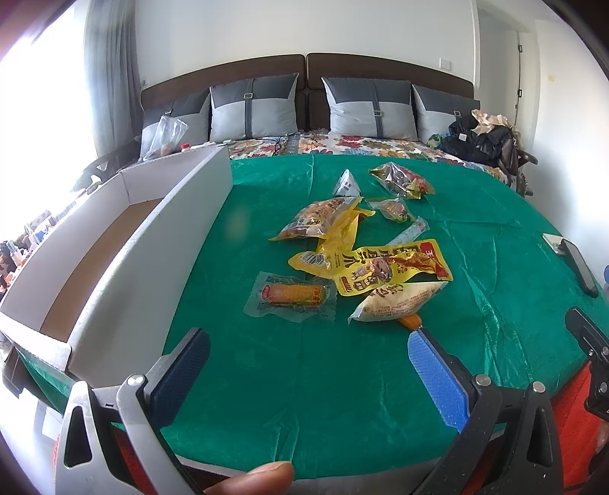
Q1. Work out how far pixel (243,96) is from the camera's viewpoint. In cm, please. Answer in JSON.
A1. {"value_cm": 110.4}

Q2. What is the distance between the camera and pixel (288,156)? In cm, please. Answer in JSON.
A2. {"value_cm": 65.1}

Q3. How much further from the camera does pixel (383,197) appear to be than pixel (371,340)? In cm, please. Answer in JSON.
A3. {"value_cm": 21.5}

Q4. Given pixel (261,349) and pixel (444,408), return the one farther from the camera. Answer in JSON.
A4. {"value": "pixel (261,349)"}

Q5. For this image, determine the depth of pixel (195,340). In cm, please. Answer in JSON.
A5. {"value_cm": 9.5}

